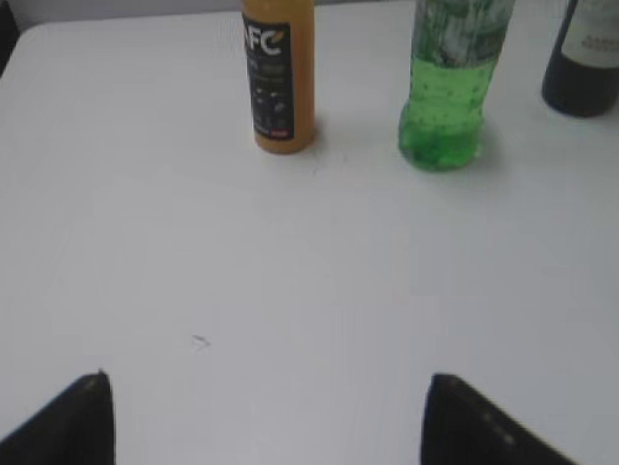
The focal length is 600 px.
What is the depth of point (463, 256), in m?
0.439
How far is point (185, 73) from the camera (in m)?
0.607
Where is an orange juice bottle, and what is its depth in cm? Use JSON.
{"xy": [277, 4], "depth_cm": 41.7}
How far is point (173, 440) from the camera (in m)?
0.364
